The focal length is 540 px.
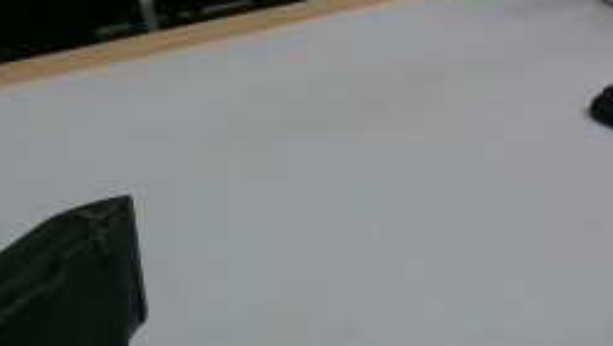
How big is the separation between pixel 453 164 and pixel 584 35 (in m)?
0.211

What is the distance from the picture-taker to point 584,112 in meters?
0.313

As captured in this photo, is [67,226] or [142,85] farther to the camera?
[142,85]

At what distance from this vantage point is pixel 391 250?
0.232 metres

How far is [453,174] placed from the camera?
27.3 centimetres

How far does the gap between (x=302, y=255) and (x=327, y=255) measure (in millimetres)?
11

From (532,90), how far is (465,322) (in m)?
0.199

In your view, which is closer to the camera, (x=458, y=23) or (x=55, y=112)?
(x=55, y=112)

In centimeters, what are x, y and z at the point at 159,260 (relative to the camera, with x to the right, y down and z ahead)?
(-6.3, 3.8, 23.8)

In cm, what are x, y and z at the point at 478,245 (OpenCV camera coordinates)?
(7.6, 3.2, 23.0)

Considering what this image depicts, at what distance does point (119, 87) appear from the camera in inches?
14.78

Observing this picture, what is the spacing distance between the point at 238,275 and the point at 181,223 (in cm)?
4.6

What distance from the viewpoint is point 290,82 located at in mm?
368

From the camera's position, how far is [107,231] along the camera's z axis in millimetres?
82

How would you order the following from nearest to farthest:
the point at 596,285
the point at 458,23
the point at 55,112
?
1. the point at 596,285
2. the point at 55,112
3. the point at 458,23

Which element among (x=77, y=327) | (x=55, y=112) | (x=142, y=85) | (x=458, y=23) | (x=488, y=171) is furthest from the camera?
(x=458, y=23)

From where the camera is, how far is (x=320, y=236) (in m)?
0.244

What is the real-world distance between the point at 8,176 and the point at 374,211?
19.6cm

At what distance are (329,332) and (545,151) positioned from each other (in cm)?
16.4

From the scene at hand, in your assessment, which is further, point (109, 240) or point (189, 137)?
point (189, 137)

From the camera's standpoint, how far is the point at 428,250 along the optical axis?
9.07 inches

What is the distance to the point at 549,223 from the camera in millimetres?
238

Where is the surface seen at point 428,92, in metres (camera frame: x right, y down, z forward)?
(0.080, -0.052, 0.344)
